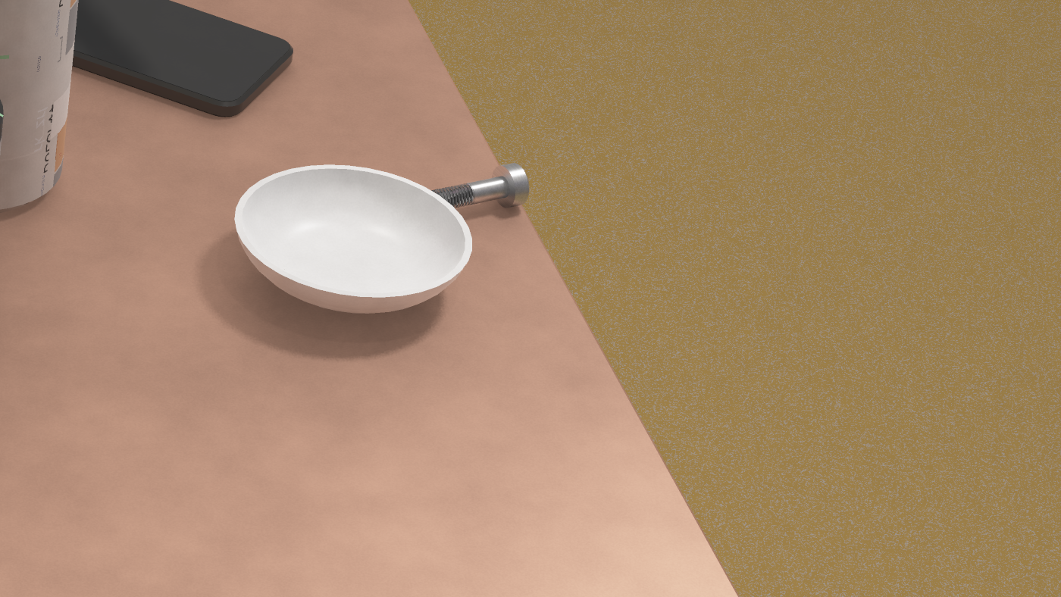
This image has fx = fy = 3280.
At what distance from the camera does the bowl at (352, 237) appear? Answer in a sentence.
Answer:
It's about 1.40 metres away.
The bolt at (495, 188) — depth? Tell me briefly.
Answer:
1.44 metres from the camera.
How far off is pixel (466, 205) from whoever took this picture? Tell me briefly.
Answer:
1.44 metres or so.
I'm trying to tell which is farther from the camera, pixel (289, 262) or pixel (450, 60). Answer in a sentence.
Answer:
Pixel (450, 60) is further.
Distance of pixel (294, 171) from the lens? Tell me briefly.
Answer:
Close to 1.40 metres.
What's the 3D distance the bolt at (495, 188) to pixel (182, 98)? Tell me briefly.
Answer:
Somewhere around 0.15 metres.
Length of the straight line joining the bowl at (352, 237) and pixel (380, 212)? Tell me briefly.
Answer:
Straight line: 0.02 metres.
